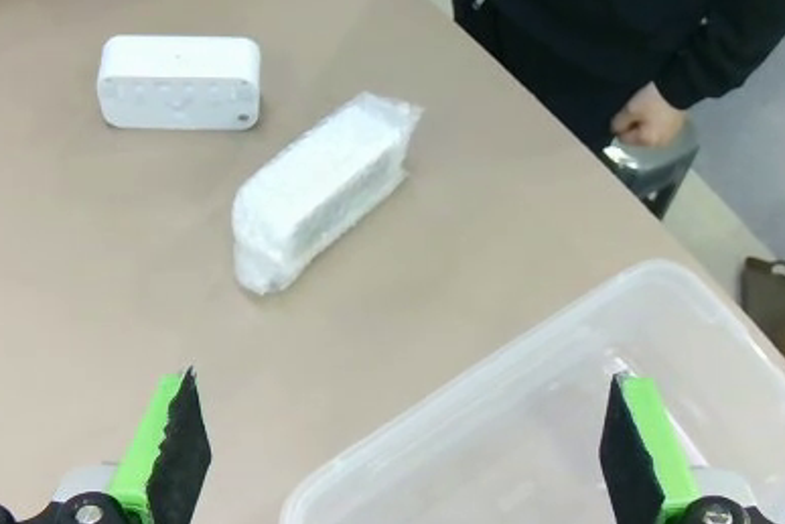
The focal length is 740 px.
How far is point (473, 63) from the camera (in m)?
0.73
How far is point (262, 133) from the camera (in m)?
0.64
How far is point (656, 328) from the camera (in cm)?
50.4
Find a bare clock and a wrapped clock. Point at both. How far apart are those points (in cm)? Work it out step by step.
Bare clock: pixel (179, 80), depth ≈ 57.9 cm
Wrapped clock: pixel (317, 187), depth ≈ 51.4 cm
Offset across the image ≈ 14.4 cm
Depth offset = 57.9 - 51.4 = 6.5 cm
Total distance = √(offset across the image² + depth offset²) = √(14.4² + 6.5²) = 15.8 cm
